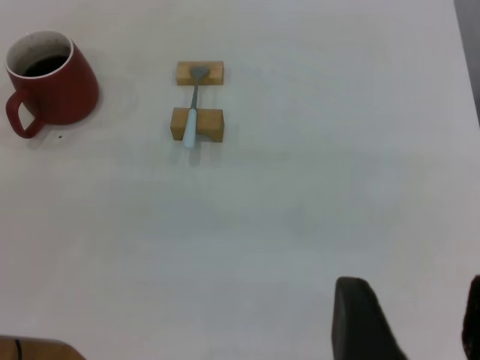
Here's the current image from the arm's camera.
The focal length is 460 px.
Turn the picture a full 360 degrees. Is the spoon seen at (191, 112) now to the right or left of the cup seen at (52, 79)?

Right

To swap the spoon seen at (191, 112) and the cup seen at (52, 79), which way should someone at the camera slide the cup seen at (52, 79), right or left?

Right

